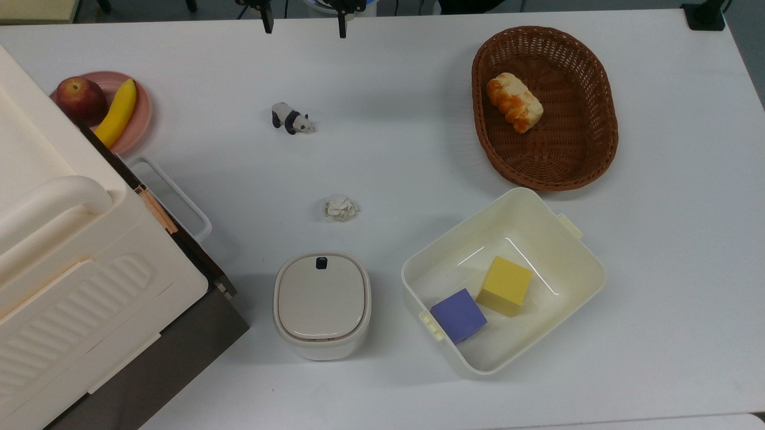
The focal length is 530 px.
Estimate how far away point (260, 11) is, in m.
0.638
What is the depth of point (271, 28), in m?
0.658
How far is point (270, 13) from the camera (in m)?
0.653
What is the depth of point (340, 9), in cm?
61.9
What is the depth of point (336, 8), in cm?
61.8
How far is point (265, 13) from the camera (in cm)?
63.5
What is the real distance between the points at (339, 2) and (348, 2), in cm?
1.3
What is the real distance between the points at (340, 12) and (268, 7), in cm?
9.2
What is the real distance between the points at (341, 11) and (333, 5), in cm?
1.3
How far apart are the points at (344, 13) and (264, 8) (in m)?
0.097
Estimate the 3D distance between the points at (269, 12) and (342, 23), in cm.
9.1
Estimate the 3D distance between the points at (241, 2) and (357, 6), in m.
0.136
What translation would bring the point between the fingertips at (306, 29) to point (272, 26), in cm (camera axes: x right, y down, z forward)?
-4.2, -0.3, -0.1
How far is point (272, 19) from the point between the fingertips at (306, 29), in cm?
4.4
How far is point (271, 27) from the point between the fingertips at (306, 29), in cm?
4.4
